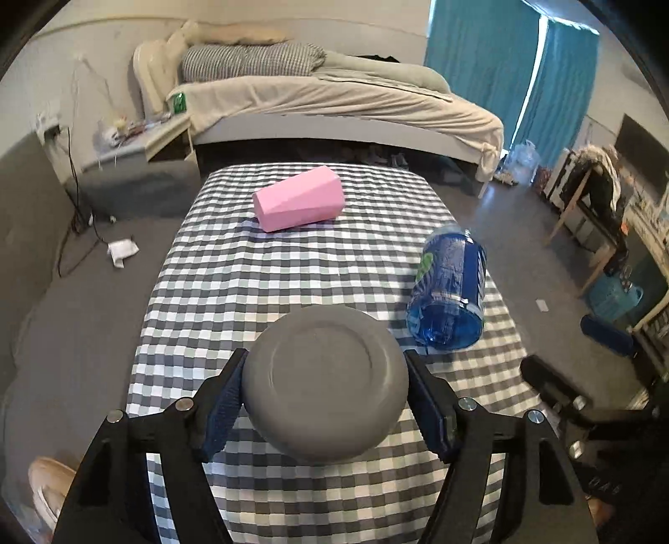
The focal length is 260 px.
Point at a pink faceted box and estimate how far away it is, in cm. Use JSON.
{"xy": [307, 197], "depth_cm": 27.3}
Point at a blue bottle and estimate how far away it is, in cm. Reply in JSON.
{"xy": [444, 309], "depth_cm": 17.6}
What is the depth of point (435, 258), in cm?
21.2
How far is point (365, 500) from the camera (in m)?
0.134
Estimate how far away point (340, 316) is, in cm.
10.6
